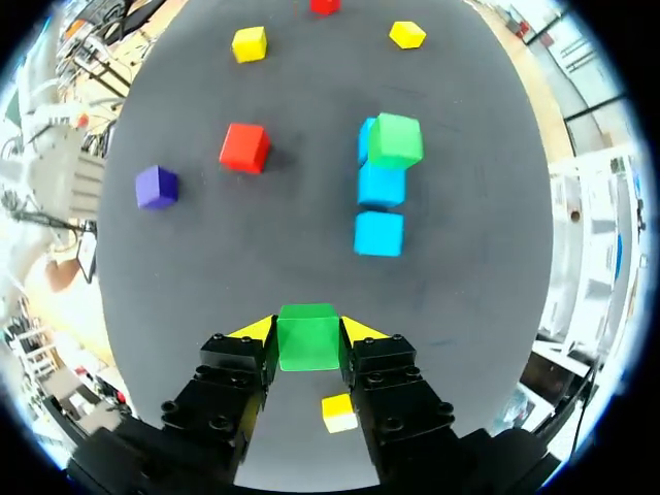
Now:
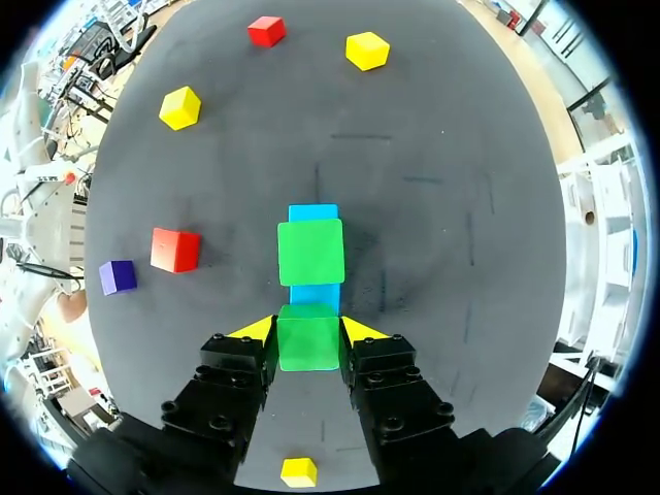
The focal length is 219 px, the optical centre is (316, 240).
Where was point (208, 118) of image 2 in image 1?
[272, 58]
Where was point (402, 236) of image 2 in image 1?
[436, 163]
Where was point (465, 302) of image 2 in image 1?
[481, 224]
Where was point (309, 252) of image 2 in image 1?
[402, 137]
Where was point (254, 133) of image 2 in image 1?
[321, 74]
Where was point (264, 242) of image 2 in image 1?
[333, 152]
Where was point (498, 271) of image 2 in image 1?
[502, 206]
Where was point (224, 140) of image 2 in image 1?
[293, 75]
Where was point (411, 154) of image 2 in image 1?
[439, 110]
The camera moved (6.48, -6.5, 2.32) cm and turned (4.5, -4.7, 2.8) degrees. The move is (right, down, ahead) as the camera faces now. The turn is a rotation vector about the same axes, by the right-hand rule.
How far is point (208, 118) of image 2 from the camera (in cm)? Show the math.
Same point in image 1: (272, 58)
Lens distortion: too large to triangulate
Depth: about 16.9 cm
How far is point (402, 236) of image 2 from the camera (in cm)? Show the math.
Same point in image 1: (436, 163)
Lens distortion: too large to triangulate
Depth: about 15.4 cm
